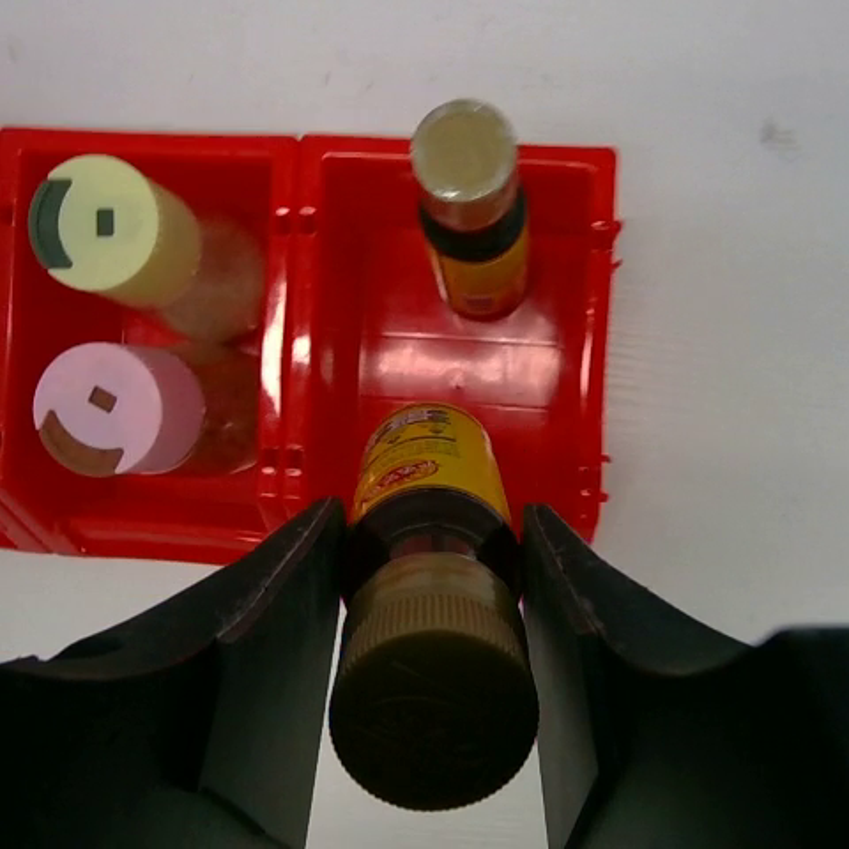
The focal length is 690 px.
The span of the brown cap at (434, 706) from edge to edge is 1 inch.
